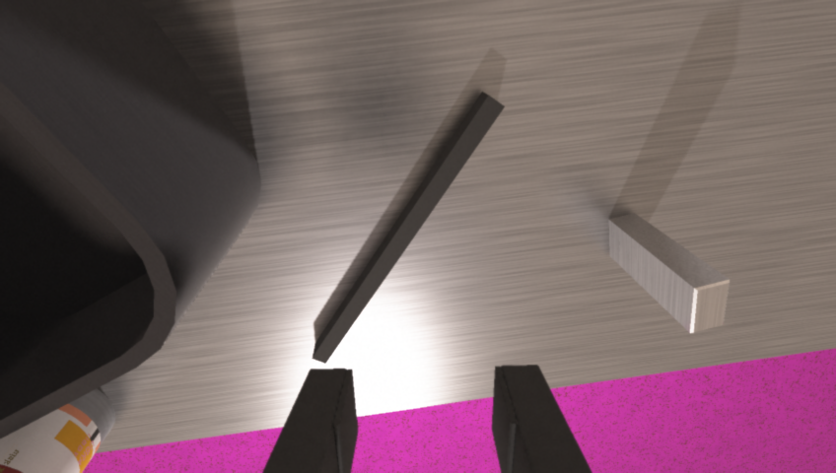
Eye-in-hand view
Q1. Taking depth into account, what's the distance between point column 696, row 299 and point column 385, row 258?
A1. 13.2 centimeters

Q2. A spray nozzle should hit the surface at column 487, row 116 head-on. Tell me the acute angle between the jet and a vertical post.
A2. 0°

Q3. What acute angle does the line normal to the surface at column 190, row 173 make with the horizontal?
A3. 0°

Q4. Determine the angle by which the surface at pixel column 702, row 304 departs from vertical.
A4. 90°

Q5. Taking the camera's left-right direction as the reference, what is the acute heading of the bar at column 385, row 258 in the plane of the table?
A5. 57°

